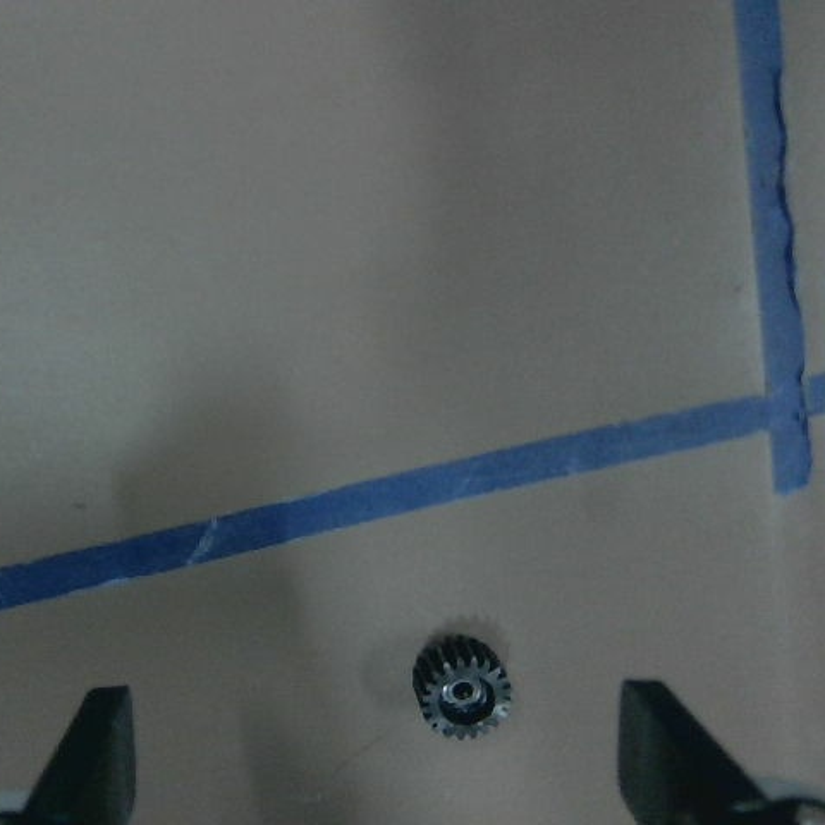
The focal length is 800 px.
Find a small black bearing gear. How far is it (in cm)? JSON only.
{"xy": [463, 686], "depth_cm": 19.1}
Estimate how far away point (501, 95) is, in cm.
16.7
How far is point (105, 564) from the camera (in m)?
0.183
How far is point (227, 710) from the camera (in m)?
0.193
